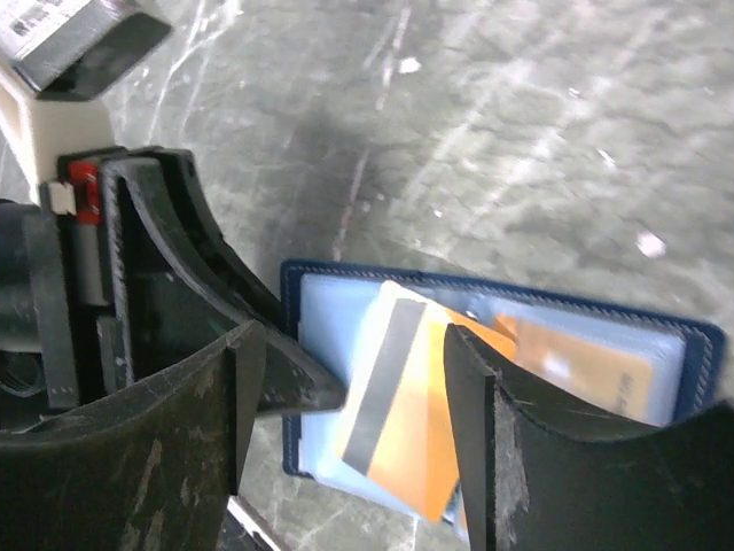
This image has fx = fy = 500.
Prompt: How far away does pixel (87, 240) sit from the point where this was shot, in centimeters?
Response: 16 cm

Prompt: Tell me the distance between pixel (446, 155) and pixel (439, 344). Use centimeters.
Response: 7 cm

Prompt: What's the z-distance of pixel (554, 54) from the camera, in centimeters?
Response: 16 cm

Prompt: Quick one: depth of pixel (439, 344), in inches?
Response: 7 in

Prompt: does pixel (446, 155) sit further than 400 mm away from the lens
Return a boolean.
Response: False

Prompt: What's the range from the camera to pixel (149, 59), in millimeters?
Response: 315 mm

